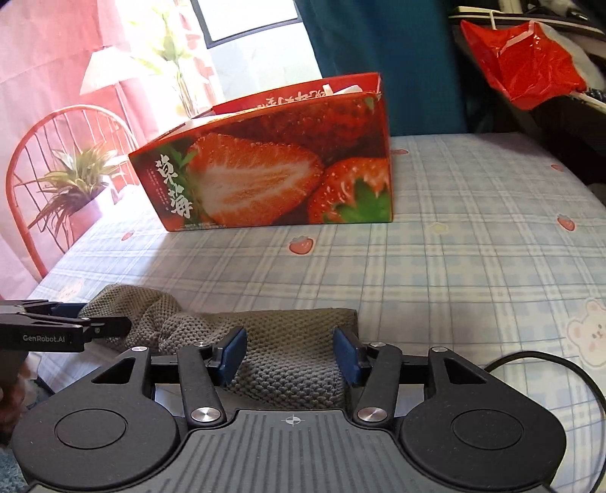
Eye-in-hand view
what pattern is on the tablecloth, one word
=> Plaid
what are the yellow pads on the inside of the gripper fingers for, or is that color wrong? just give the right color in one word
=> Blue
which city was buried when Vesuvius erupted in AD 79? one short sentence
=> Pompeii was buried by the eruption, along with nearby towns such as Herculaneum.
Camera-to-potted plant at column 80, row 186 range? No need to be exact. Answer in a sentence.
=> The distance from the camera to the potted plant at column 80, row 186 is 53 centimeters.
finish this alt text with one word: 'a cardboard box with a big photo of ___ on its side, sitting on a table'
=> Strawberries
